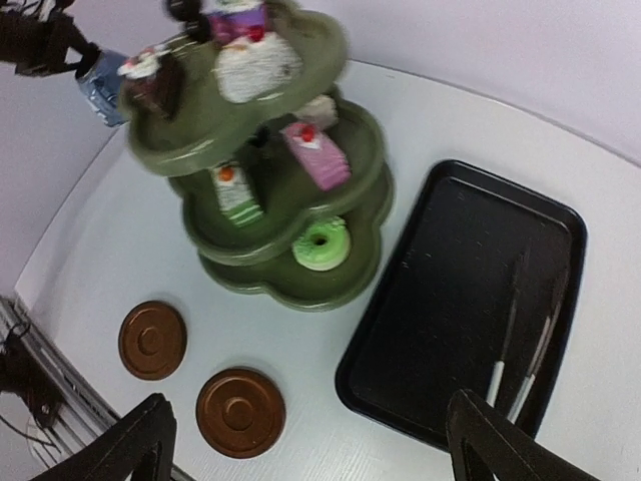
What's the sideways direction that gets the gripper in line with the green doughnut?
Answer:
right
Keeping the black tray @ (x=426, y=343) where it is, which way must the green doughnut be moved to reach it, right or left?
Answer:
right
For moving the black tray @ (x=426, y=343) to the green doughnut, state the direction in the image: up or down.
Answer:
up
